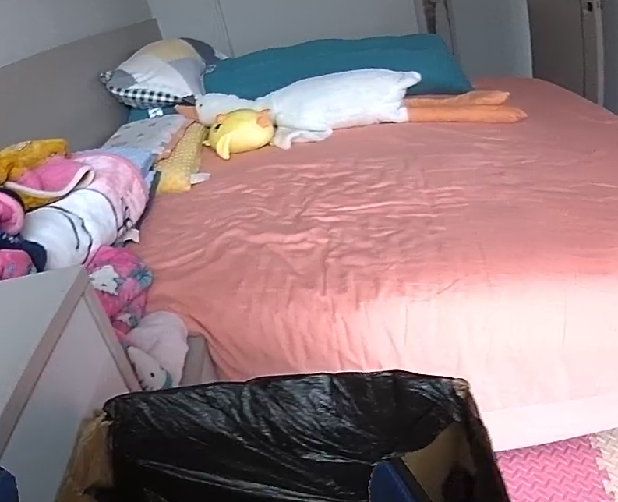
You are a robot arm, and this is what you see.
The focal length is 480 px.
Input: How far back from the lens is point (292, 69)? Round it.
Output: 67 inches
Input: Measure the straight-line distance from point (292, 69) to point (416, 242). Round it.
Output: 42 inches
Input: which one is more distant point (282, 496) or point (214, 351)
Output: point (214, 351)
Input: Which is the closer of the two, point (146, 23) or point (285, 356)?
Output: point (285, 356)
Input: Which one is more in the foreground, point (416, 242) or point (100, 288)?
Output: point (100, 288)
